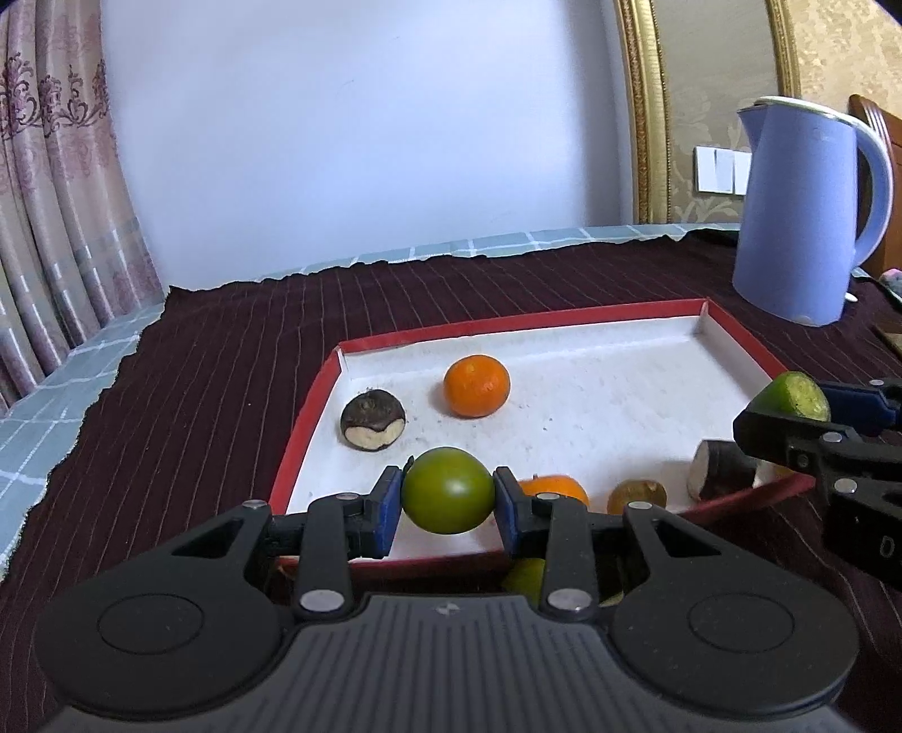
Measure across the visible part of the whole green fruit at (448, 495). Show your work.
Actual size: about 2.9 cm
Edge pixels: (448, 446), (448, 534)
Size in the image = 534 - 446 = 88 px
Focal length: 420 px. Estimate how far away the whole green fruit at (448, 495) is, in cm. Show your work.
Distance from the camera = focal length * actual size / size in the image = 420 * 2.9 / 88 = 13.8 cm
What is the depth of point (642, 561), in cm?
7.0
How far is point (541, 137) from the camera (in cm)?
73.9
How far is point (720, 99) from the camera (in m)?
0.543
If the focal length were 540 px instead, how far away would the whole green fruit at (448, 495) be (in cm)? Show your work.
Distance from the camera = focal length * actual size / size in the image = 540 * 2.9 / 88 = 17.8 cm
